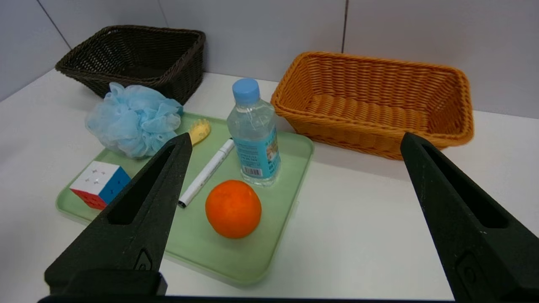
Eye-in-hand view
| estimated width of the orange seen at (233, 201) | 6.7 centimeters |
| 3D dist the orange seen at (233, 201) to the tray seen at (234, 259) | 8.4 centimeters |
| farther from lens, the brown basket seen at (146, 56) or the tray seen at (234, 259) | The brown basket |
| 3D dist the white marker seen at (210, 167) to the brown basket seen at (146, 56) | 42.8 centimeters |
